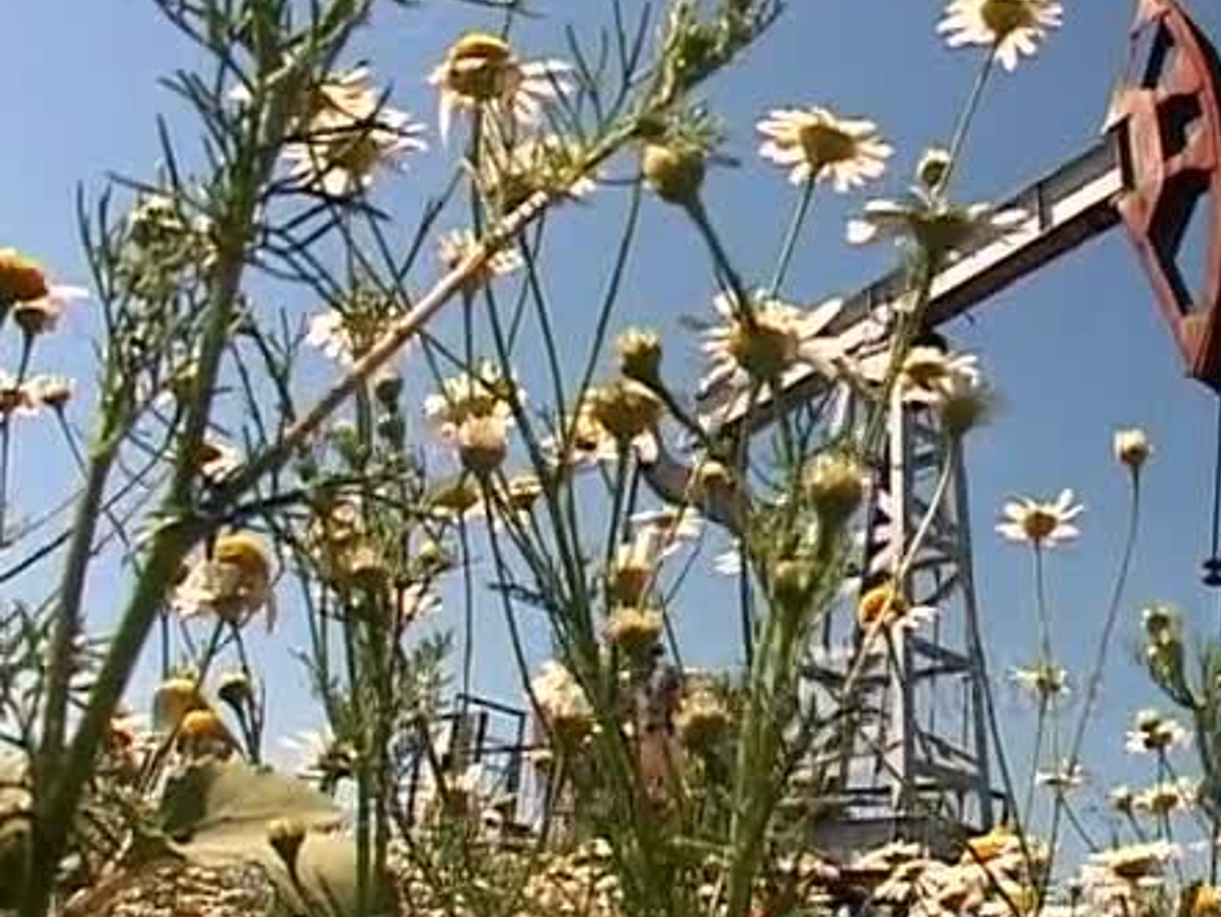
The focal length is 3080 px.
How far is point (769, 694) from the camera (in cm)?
49.6
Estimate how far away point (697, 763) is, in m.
0.568
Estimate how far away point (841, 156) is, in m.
0.689
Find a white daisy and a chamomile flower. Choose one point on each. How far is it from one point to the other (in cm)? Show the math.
White daisy: at (495, 81), depth ≈ 60.0 cm
Chamomile flower: at (935, 225), depth ≈ 60.7 cm
Offset across the image ≈ 9.0 cm
Depth offset = 60.7 - 60.0 = 0.7 cm
Straight-line distance = √(offset across the image² + depth offset²) = √(9.0² + 0.7²) = 9.0 cm
